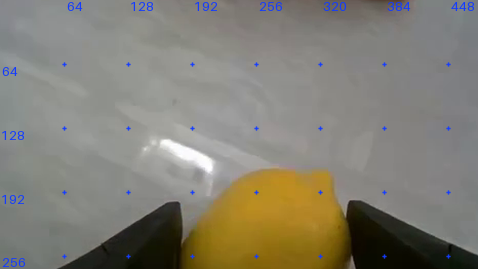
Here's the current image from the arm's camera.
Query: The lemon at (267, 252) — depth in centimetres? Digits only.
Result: 9.2
